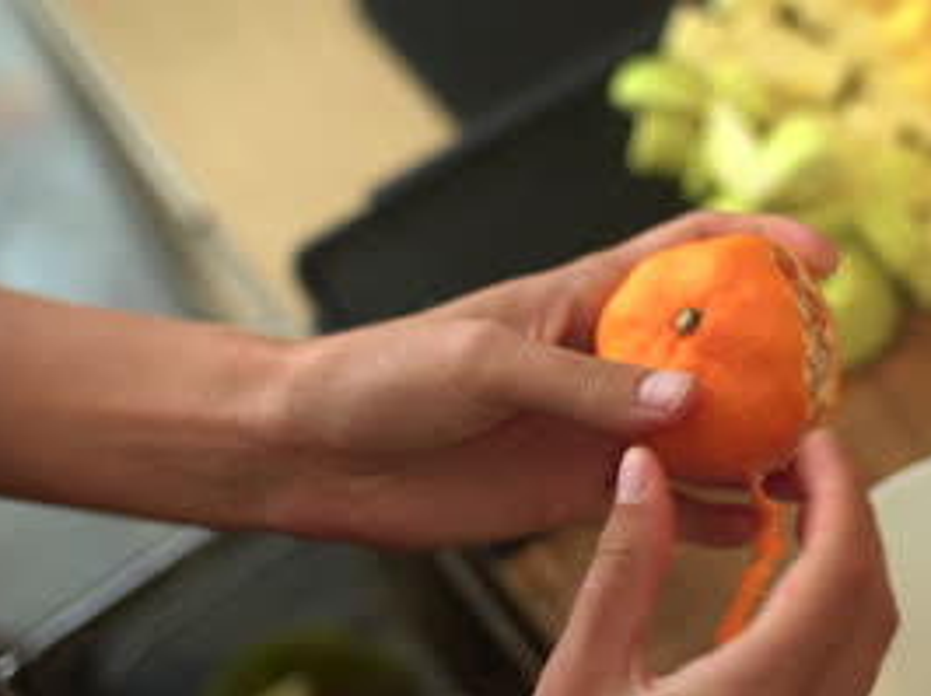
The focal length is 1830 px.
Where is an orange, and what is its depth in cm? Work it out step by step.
Location: (729, 368)
Edge pixels: (708, 239), (743, 624)
Size in pixels = √((743 − 708)² + (624 − 239)²) = 387 px
True size ≈ 9.5 cm
Depth = focal length × true size / size in pixels = 1830 × 9.5 / 387 = 44.9 cm
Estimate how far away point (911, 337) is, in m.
0.643
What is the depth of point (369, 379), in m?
0.490
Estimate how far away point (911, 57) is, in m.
0.663
